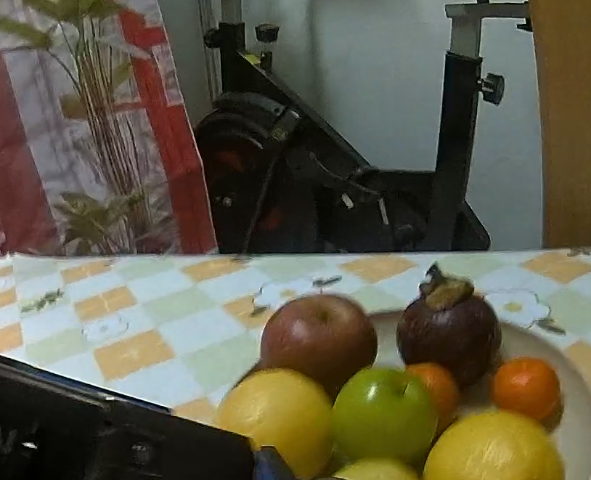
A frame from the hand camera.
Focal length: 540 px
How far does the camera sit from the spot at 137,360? 36.8 centimetres
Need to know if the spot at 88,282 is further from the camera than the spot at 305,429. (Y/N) Y
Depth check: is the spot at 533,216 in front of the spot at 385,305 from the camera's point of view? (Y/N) N
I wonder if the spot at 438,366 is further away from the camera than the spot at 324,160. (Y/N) N
